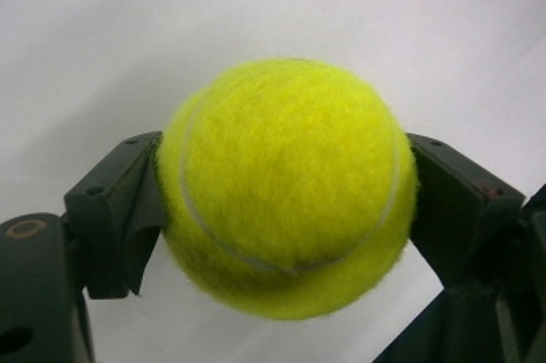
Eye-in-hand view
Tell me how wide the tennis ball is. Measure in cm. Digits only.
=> 5.2
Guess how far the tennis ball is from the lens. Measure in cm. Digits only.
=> 6.1
